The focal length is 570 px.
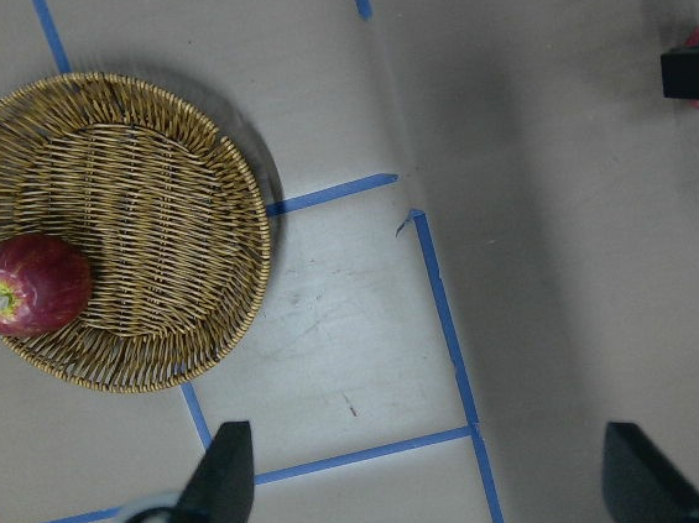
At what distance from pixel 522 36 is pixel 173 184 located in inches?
11.51

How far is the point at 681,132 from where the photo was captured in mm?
435

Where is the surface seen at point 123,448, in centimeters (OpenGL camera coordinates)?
(-20.3, -16.8, -52.5)

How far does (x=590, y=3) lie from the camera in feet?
1.369

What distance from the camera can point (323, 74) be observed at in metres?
0.439

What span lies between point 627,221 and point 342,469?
32.5 centimetres

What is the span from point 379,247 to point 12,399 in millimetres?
352

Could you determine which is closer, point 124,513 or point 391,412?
point 391,412

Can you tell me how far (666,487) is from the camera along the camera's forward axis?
114mm

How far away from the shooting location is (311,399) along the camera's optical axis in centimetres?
50.4

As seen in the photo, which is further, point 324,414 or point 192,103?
point 324,414

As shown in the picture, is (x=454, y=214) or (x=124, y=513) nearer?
(x=454, y=214)

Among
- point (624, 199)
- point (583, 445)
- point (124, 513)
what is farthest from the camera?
point (124, 513)

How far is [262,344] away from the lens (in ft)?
1.621

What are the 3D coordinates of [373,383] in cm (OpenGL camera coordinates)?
(2.0, -10.6, -49.8)

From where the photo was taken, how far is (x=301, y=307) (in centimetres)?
48.4

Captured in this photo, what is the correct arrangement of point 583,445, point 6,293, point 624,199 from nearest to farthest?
point 6,293 → point 624,199 → point 583,445

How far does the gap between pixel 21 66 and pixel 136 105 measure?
4.16 inches

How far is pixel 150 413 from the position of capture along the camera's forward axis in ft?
1.689

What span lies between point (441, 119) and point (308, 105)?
0.104 metres

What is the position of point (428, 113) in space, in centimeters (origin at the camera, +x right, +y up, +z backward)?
(6.2, 11.6, -44.1)

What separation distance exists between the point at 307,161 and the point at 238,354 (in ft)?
0.578

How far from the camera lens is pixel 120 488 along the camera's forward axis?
1.755 feet
